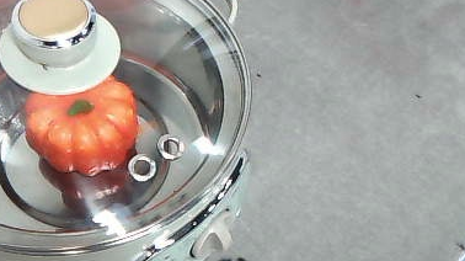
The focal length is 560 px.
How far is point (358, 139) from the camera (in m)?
0.540
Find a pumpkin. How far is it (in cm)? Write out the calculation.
Location: (84, 132)
Edges: (27, 141), (136, 118)
Span in the image = √((136 − 27)² + (141 − 118)²) = 111 px
Actual span ≈ 7.7 cm
Depth = focal length × actual span / span in the image = 560 × 7.7 / 111 = 38.8 cm
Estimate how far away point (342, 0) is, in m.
0.625
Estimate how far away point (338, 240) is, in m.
0.487
